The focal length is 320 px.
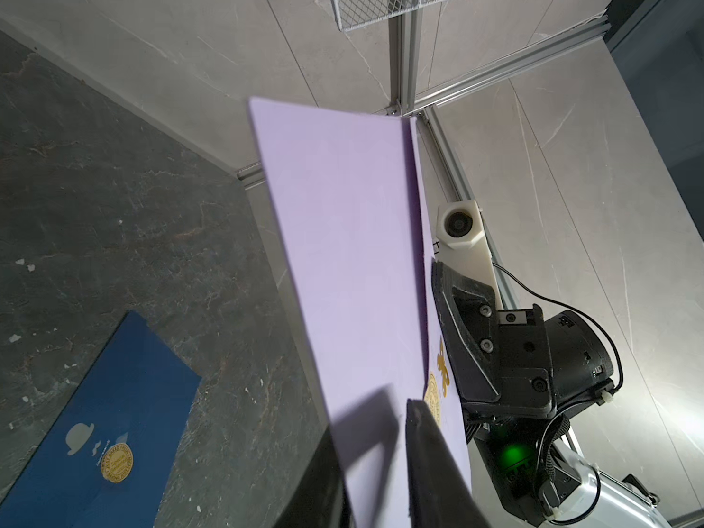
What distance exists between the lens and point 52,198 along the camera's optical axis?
0.29 metres

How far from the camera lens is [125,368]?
307 millimetres

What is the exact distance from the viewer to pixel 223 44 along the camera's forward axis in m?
0.43

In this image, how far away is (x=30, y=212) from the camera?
0.28 meters

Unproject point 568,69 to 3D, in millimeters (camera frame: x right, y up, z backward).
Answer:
(521, 436, -693)

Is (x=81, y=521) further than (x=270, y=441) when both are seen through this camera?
No

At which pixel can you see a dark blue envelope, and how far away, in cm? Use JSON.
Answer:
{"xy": [100, 415], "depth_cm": 27.3}

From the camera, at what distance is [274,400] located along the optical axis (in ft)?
1.77

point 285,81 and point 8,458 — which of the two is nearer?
point 8,458

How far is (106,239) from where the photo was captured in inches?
13.22

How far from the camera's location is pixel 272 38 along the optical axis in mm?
448

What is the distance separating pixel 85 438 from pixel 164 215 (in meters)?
0.25

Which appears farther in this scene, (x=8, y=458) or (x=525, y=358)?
(x=8, y=458)

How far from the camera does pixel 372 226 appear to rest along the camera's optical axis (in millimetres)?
87

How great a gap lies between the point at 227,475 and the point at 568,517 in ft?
1.12

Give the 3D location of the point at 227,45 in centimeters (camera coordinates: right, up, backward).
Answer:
(-16.7, 27.9, -43.6)

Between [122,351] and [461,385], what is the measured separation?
0.30m

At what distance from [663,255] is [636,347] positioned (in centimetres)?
20.3
